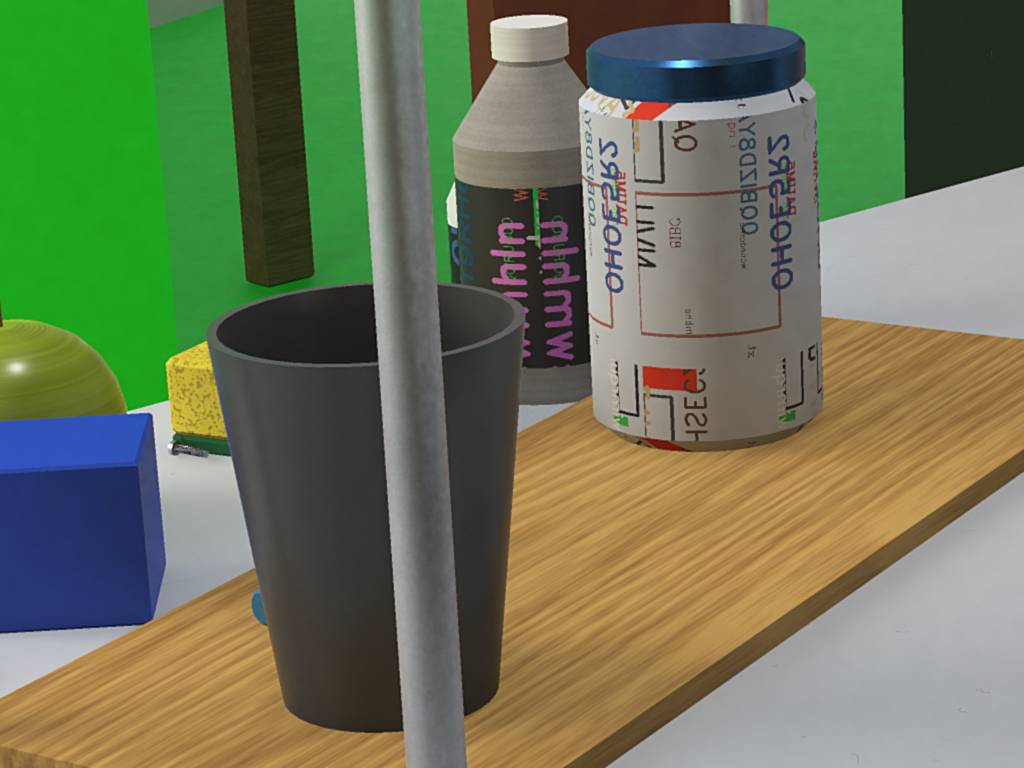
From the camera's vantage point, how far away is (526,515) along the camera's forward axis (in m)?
1.020

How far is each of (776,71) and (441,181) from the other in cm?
340.8

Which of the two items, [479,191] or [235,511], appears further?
[479,191]

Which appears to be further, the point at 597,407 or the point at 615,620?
the point at 597,407

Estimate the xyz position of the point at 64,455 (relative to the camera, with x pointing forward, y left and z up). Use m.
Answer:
(0.957, 0.143, -0.023)

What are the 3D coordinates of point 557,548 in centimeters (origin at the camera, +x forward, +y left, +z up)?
(98.6, -1.5, -5.4)

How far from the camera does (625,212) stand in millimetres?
1056

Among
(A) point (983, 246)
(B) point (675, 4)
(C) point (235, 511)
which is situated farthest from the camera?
(B) point (675, 4)

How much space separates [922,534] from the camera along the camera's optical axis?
0.996 metres

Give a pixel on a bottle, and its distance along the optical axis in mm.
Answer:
[529,202], 1148 mm

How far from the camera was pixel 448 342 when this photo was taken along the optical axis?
881mm

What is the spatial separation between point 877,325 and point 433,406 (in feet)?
1.719

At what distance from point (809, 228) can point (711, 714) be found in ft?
0.843

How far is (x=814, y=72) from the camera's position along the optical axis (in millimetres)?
5105

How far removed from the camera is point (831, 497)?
1.021 metres

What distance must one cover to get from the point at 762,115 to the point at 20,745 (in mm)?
355

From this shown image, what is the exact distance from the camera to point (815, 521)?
99.8 centimetres

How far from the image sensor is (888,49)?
5.273m

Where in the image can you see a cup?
[340,492]
